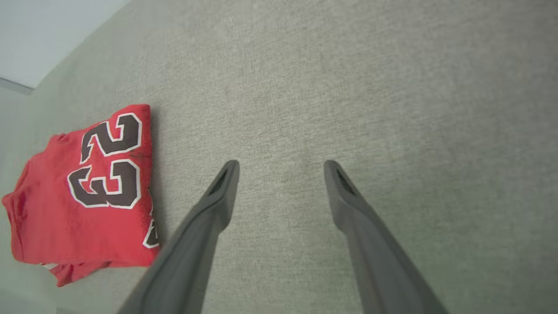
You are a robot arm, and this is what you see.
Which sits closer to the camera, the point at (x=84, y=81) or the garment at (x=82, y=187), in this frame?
The garment at (x=82, y=187)
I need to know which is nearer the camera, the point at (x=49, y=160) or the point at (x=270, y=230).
The point at (x=270, y=230)
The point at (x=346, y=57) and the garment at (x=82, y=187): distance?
0.25 m
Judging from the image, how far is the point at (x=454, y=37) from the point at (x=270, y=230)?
0.17 m
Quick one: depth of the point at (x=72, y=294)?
0.25 m
